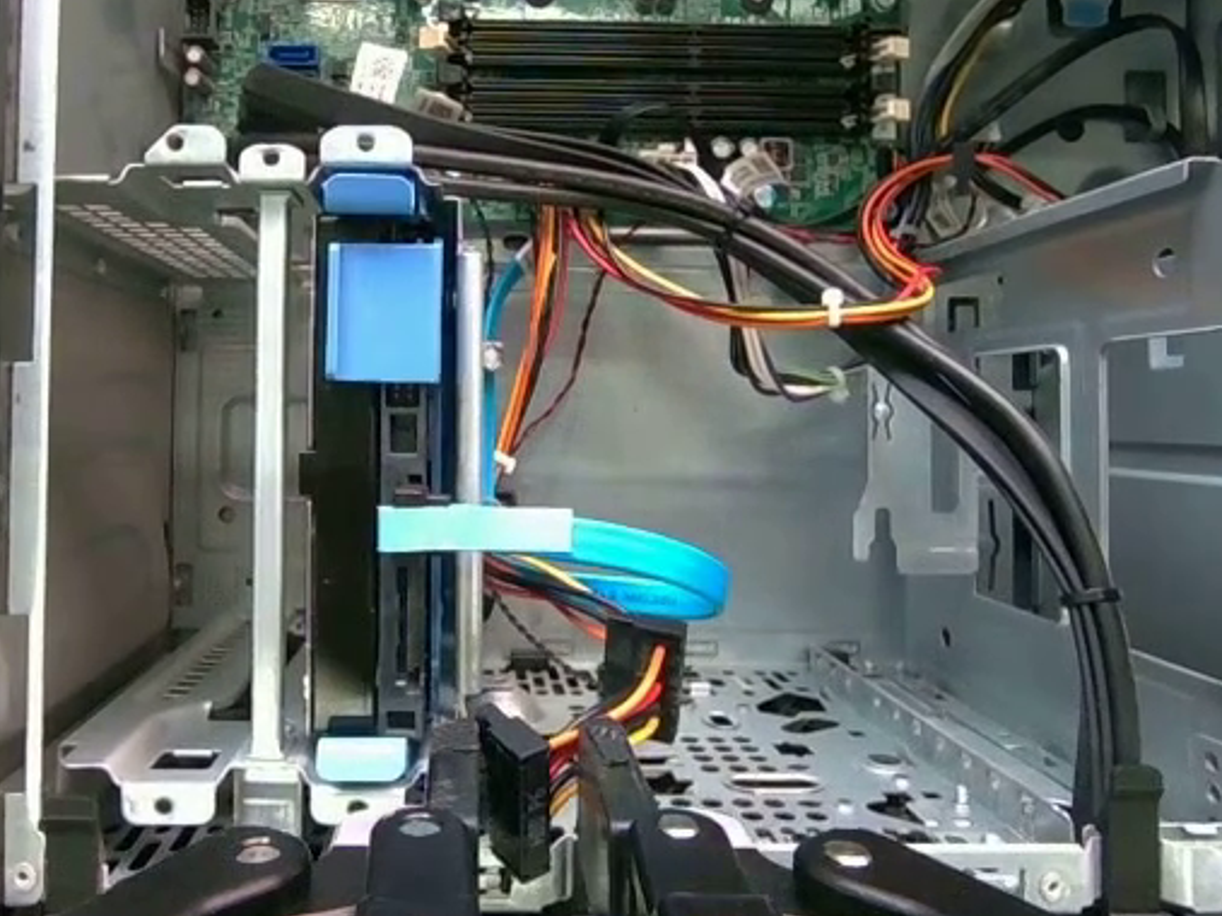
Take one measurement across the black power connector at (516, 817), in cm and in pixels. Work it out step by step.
Real size: about 2.5 cm
Endpoints: (511, 718), (520, 879)
Apparent size = sqrt((520 - 511)^2 + (879 - 718)^2) = 161 px
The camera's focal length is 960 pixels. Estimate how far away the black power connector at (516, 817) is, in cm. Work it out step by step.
Depth = focal length * real size / apparent size = 960 * 2.5 / 161 = 14.9 cm
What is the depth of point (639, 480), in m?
0.34
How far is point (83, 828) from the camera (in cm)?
16.5
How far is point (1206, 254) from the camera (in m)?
0.19
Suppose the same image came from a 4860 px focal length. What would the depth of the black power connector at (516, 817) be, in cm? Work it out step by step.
Depth = focal length * real size / apparent size = 4860 * 2.5 / 161 = 75.5 cm
